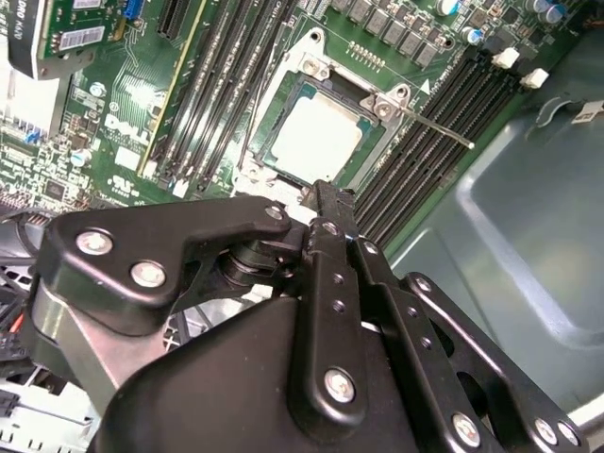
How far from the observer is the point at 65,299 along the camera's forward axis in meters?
0.07

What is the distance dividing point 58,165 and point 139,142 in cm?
5.6

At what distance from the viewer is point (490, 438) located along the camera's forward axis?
6.9 centimetres

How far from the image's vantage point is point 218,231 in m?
0.09

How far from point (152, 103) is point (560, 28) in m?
0.22

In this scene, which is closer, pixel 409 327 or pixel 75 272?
pixel 75 272

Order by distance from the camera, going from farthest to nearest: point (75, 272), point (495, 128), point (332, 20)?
point (495, 128) → point (332, 20) → point (75, 272)

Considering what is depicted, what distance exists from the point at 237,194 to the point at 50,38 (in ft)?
0.42

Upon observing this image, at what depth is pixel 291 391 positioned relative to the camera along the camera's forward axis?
0.209ft

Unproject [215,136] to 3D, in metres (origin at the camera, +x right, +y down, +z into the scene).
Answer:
(-0.050, -0.052, 0.219)

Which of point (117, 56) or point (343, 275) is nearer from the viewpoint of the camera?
point (343, 275)

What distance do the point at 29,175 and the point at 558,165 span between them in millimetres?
302

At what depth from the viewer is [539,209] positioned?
0.574 feet

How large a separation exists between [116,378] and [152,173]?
0.558 ft

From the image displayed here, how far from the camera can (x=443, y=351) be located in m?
0.09

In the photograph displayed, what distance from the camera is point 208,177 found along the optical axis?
23.2 centimetres

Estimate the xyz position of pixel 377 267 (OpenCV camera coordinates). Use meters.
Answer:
(0.024, 0.014, 0.120)

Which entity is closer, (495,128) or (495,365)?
(495,365)

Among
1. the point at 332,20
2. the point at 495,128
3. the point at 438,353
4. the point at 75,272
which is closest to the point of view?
the point at 75,272

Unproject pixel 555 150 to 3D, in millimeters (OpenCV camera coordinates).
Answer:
(125, -36, 181)

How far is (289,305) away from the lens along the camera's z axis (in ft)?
0.28

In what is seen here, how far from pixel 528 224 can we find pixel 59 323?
0.19 meters

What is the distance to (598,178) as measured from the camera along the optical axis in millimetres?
154
